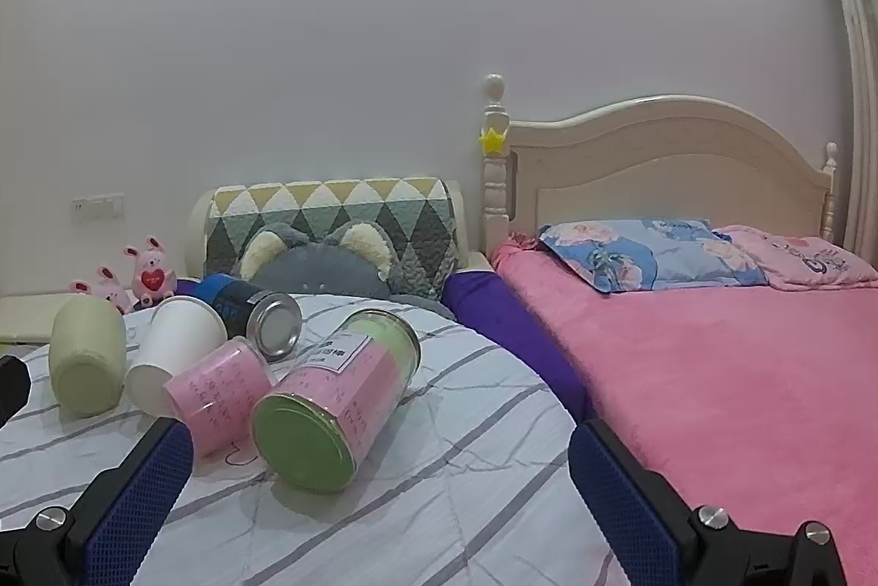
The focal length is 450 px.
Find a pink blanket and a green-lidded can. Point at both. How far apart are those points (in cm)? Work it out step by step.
Pink blanket: pixel (736, 416), depth ≈ 46.7 cm
Green-lidded can: pixel (315, 429), depth ≈ 22.0 cm
Offset in the image plane ≈ 54.6 cm
Depth offset = 46.7 − 22.0 = 24.7 cm
Distance = √(offset in the image plane² + depth offset²) = √(54.6² + 24.7²) = 59.9 cm
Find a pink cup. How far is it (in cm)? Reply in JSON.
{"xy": [214, 396], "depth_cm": 26.2}
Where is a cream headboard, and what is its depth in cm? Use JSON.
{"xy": [660, 156], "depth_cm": 119.4}
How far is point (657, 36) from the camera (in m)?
1.093
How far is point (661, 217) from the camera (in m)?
1.257
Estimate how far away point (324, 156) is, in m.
1.253
